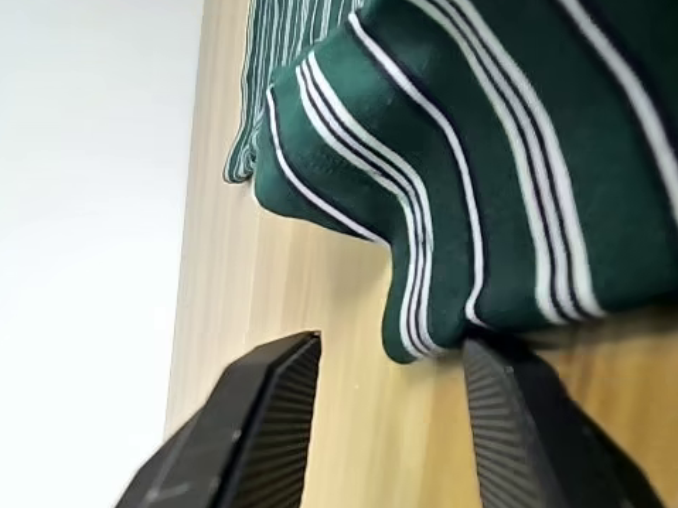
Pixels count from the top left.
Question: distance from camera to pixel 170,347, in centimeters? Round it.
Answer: 68 centimeters.

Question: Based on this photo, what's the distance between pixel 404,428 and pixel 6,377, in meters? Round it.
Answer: I get 0.66 meters.

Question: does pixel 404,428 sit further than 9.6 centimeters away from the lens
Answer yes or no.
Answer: Yes.

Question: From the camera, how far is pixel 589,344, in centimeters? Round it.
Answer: Depth: 8 centimeters.

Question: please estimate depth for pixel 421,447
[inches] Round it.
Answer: That's 5 inches.

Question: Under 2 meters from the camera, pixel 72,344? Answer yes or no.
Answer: Yes.

